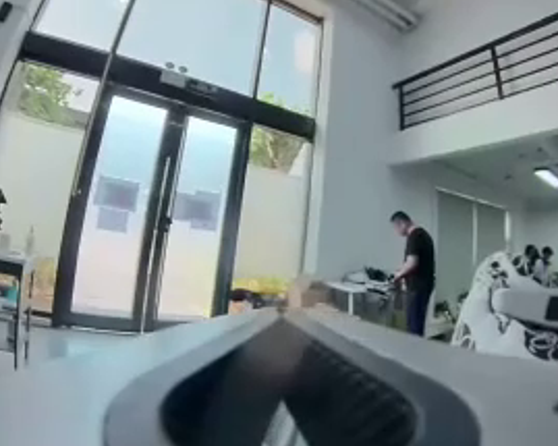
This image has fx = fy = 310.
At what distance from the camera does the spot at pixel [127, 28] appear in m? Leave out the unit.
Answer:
2.76
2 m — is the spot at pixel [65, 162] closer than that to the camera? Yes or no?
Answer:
No
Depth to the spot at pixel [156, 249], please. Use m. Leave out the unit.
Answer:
3.02
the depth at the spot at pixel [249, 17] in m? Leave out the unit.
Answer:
3.47
